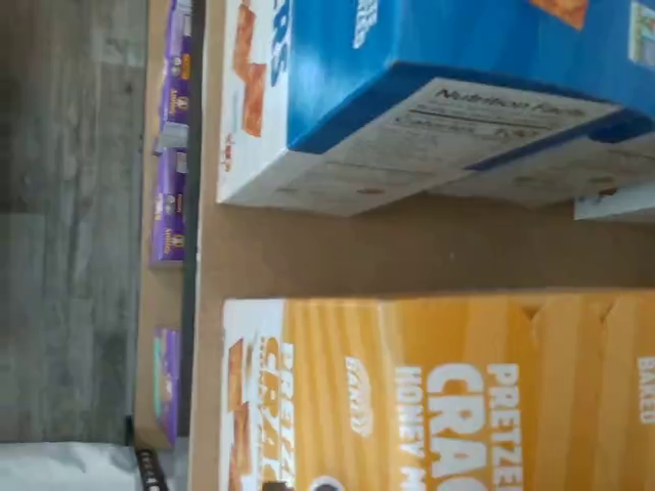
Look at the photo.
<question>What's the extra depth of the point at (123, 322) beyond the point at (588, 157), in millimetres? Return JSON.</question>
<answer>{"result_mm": 755}</answer>
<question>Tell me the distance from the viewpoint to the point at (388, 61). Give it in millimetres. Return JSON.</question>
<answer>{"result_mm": 122}</answer>
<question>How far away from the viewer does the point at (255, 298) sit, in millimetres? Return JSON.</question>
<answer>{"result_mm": 321}</answer>
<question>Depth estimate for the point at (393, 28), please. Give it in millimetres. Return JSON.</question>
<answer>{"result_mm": 122}</answer>
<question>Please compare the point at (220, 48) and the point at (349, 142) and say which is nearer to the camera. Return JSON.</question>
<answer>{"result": "point at (349, 142)"}</answer>
